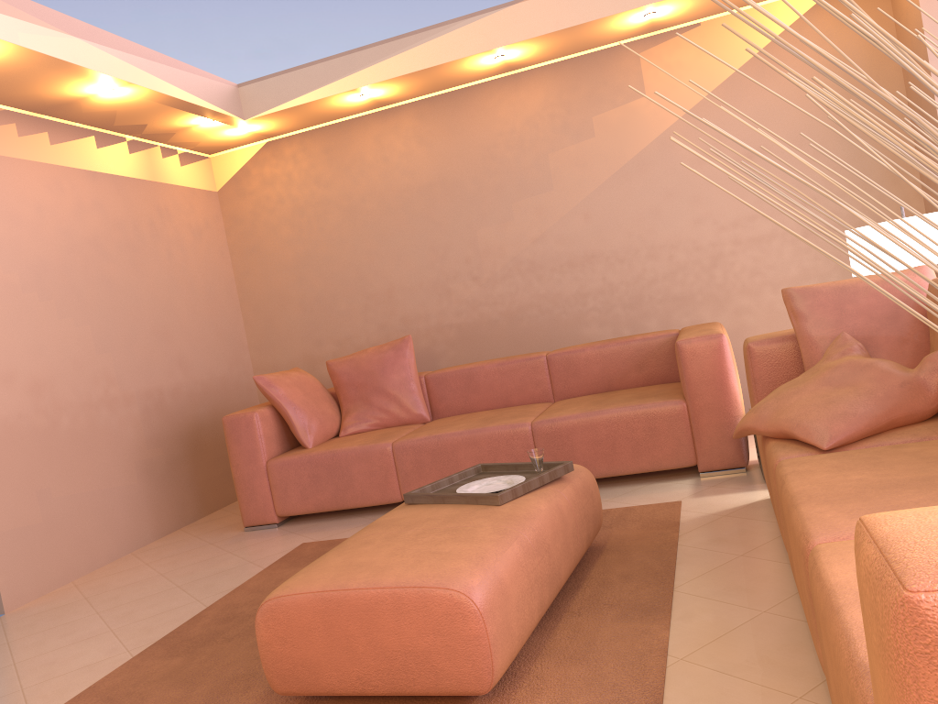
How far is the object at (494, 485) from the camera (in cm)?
276.7
